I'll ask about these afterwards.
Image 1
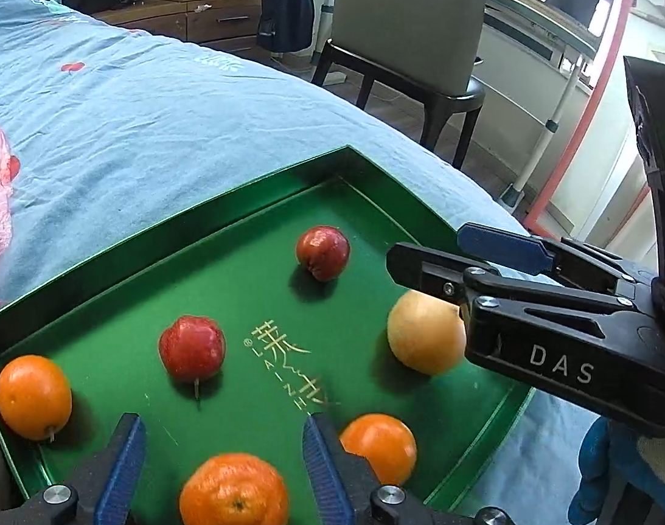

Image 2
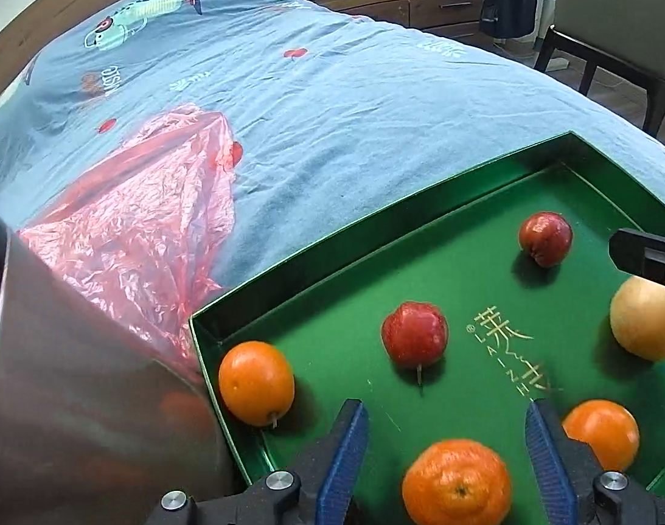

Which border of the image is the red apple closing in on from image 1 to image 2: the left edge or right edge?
Right edge

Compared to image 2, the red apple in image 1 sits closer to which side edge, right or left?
Left

